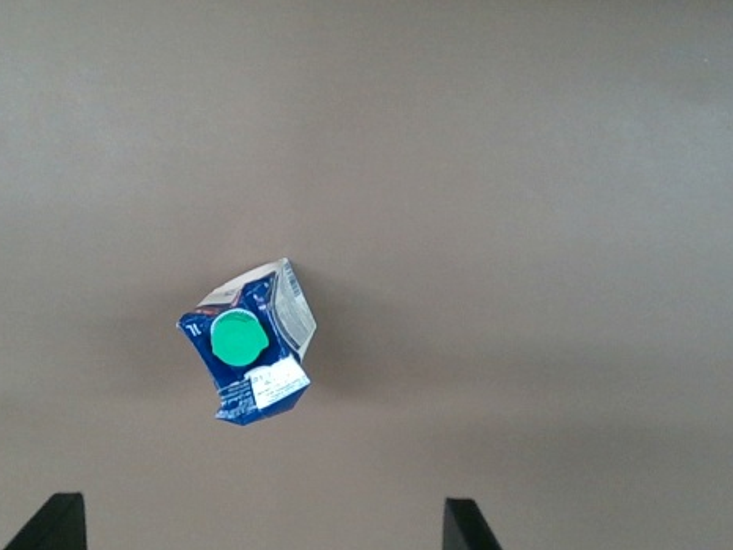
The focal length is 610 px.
What planar nudge makes the fingers point straight at the green cap?
Answer: That's 0.033 m left and 0.004 m up.
What is the remaining forward travel for the fingers to reach the green cap?
Answer: Something like 0.228 m.
